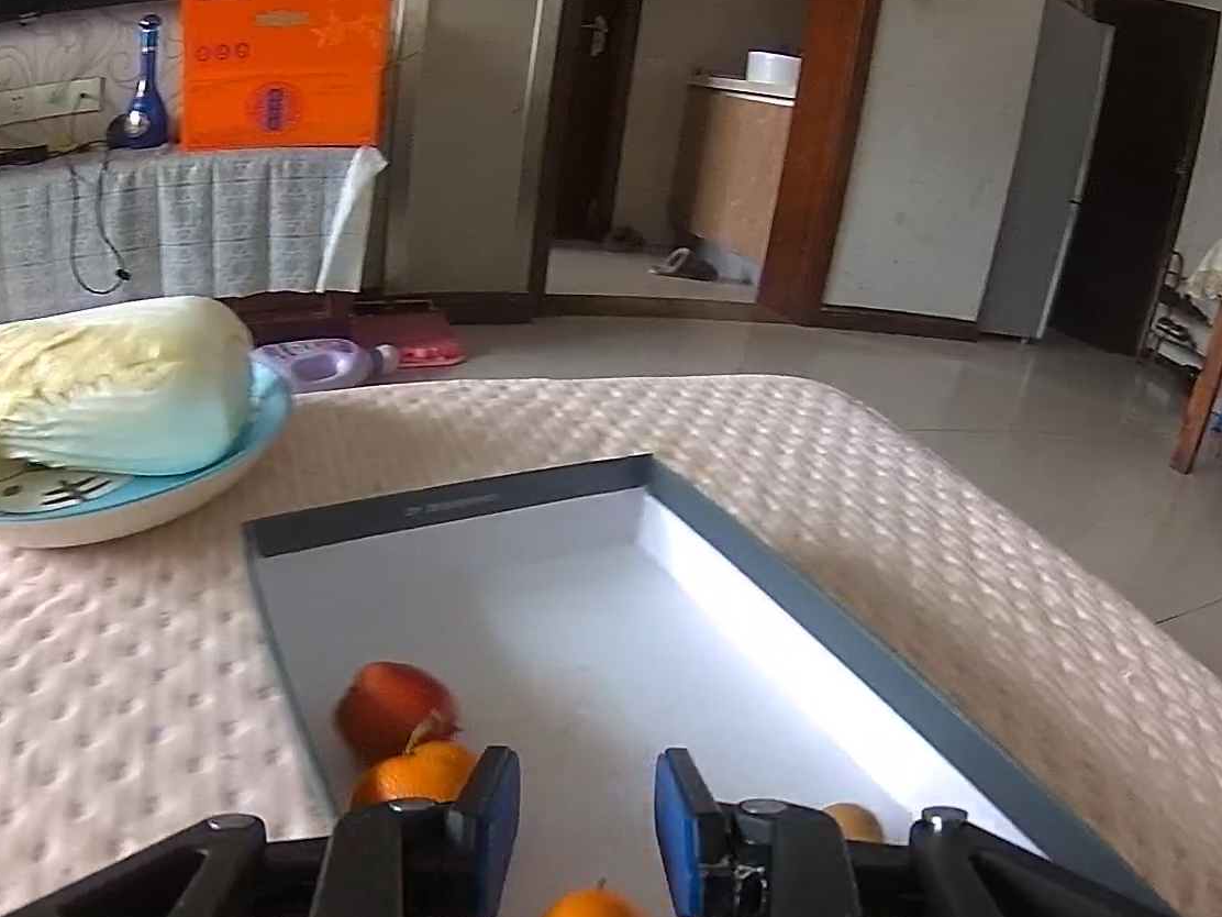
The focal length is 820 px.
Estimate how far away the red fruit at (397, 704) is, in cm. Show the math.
True span ≈ 3.3 cm
Endpoints: (336, 726), (445, 687)
Span in pixels = √((445 − 336)² + (726 − 687)²) = 116 px
Depth = focal length × true span ÷ span in pixels = 820 × 3.3 ÷ 116 = 23.3 cm
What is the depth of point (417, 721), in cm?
22.0
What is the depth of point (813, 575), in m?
0.365
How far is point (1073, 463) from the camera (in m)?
2.051
